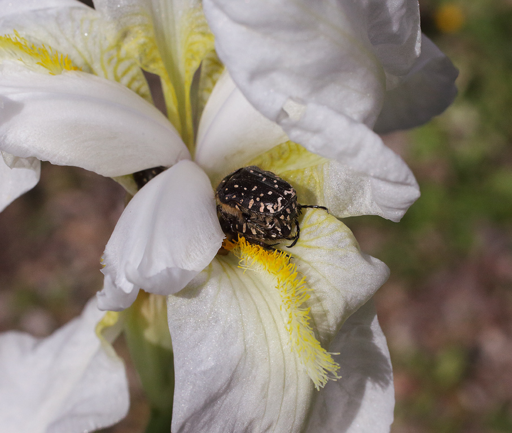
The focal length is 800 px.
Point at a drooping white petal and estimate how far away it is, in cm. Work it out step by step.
Location: (162, 237)
Edge pixels: (110, 308), (206, 176)
Size in the image = sqrt((206 - 110)^2 + (308 - 176)^2) = 163 px
Real size ≈ 2.1 cm
Distance from the camera = focal length * real size / size in the image = 800 * 2.1 / 163 = 10.3 cm
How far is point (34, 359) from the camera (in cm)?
14.6
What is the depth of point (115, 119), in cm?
10.9
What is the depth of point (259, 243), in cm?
11.1
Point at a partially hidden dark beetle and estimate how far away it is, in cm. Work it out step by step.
Location: (259, 207)
Edge pixels: (217, 187), (300, 228)
Size in the image = sqrt((300 - 217)^2 + (228 - 187)^2) = 93 px
Real size ≈ 1.2 cm
Distance from the camera = focal length * real size / size in the image = 800 * 1.2 / 93 = 10.3 cm
